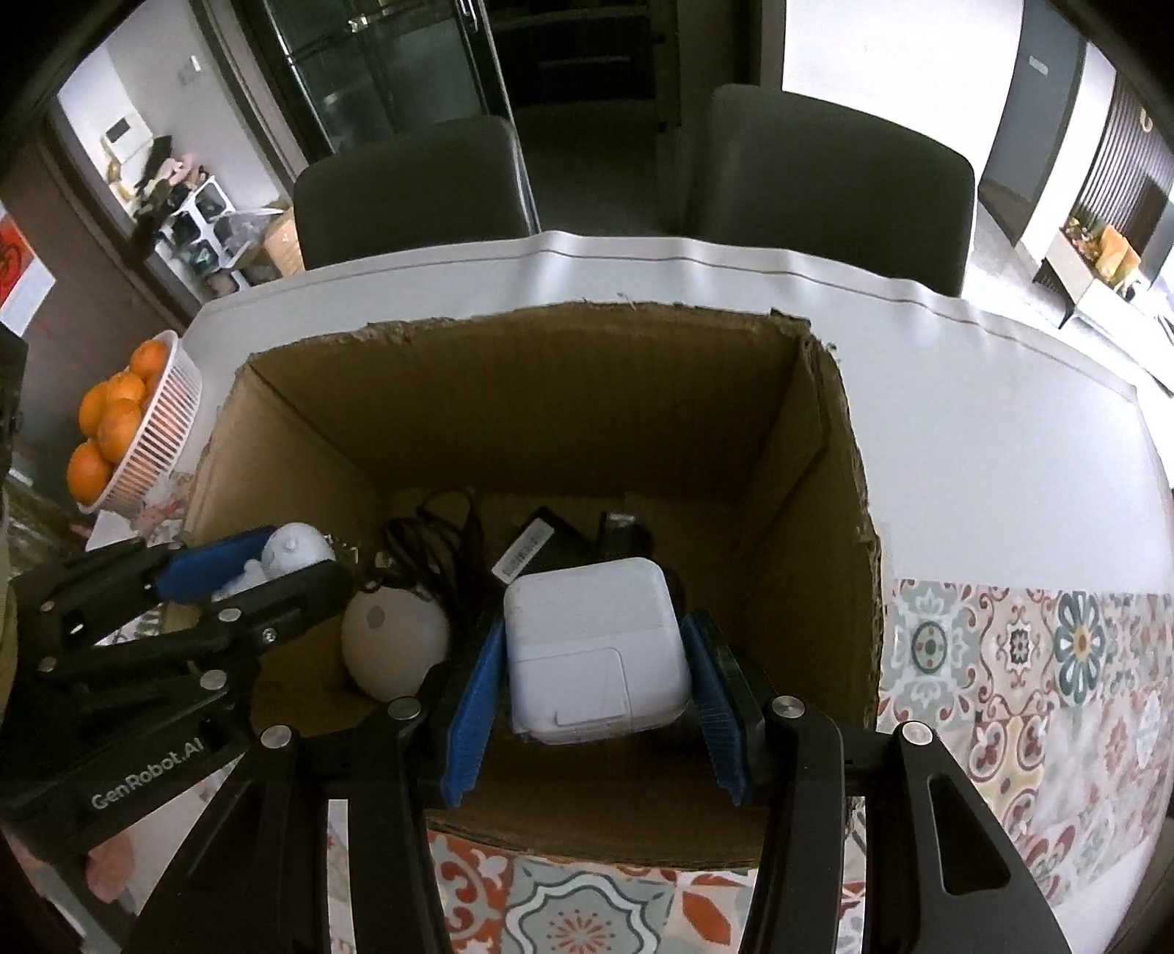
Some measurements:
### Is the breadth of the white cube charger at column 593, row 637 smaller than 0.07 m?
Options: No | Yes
Yes

